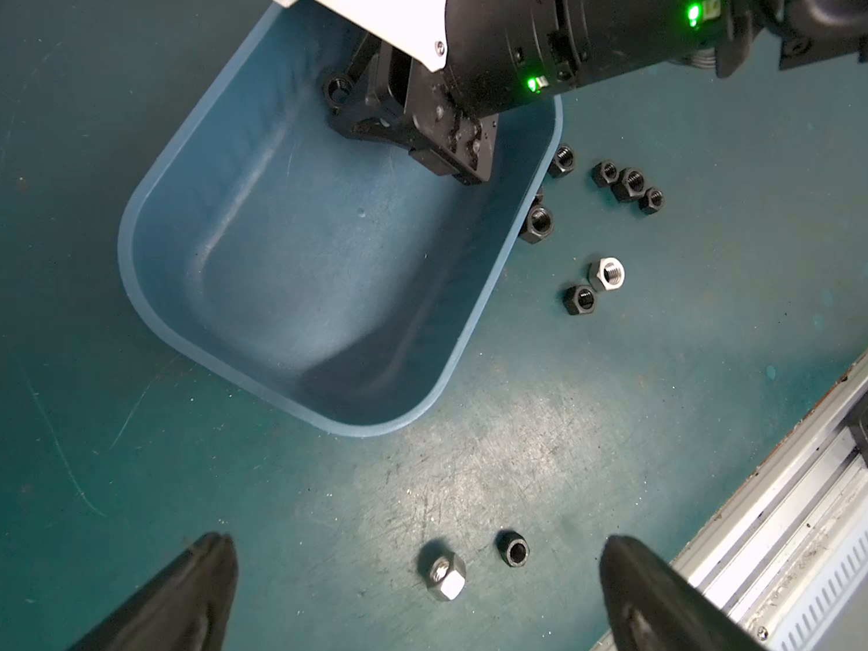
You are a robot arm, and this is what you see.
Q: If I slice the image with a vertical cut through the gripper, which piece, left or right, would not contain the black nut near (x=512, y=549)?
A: left
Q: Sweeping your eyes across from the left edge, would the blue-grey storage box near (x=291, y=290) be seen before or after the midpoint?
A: before
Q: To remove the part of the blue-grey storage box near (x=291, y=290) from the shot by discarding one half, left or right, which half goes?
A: left
